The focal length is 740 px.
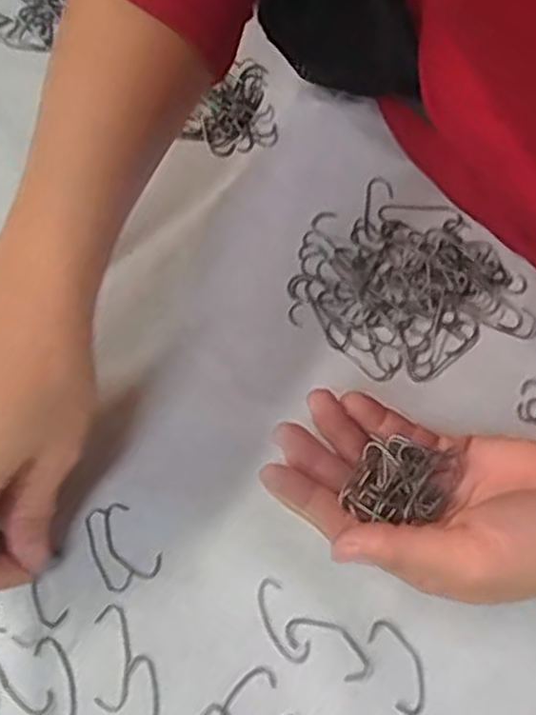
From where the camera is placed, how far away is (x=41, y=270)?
0.965ft

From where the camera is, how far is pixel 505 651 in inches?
12.63

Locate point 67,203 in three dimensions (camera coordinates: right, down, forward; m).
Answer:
(-0.080, -0.063, 0.299)

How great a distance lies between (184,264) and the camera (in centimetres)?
39.4

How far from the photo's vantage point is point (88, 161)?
0.984ft

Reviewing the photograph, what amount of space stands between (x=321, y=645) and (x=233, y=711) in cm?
4.4

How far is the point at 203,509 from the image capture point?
347 mm

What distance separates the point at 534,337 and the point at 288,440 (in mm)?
148

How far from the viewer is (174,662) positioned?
12.72 inches

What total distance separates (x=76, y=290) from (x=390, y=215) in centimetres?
19.1

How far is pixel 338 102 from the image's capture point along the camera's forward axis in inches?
17.07

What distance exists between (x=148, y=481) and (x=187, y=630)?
68mm

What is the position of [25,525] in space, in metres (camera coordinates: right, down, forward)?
(-0.098, 0.067, 0.311)

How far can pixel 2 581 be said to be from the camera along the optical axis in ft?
1.02

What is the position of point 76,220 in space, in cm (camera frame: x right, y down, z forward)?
(-7.7, -5.6, 30.0)

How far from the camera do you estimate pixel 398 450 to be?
1.055 ft
